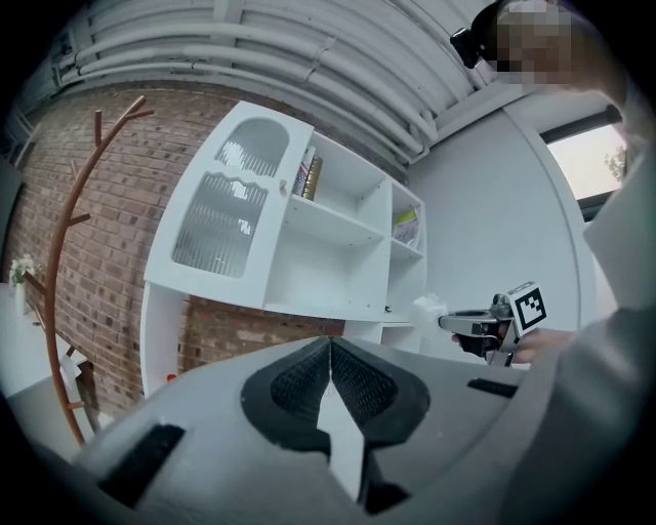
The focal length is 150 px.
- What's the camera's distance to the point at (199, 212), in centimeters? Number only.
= 30.1
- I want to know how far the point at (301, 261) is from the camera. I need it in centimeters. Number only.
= 66.4
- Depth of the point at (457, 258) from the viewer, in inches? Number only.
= 32.3
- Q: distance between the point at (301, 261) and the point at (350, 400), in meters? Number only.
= 0.603
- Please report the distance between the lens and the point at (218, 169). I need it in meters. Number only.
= 0.322
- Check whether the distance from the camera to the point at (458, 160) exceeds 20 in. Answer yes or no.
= Yes.
